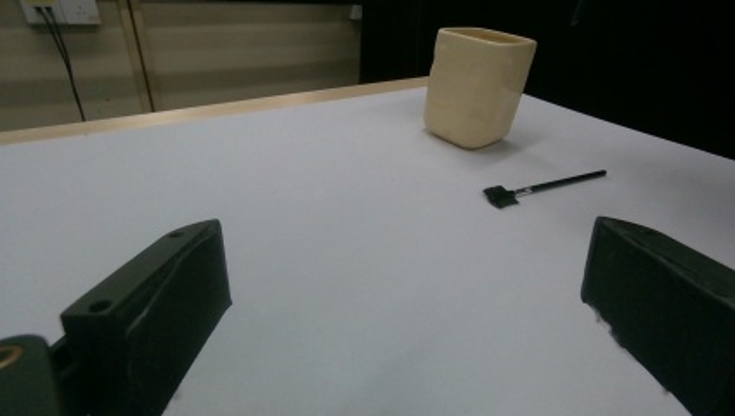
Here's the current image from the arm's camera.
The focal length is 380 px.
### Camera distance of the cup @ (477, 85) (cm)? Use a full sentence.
From the viewpoint of this photo, the cup @ (477, 85) is 36.7 centimetres away.

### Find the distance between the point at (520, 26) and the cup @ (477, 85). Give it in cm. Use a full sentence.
The direct distance between the point at (520, 26) and the cup @ (477, 85) works out to 82.8 centimetres.

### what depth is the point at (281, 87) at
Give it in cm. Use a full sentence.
Along the camera's viewing axis, the point at (281, 87) is 168.2 centimetres out.

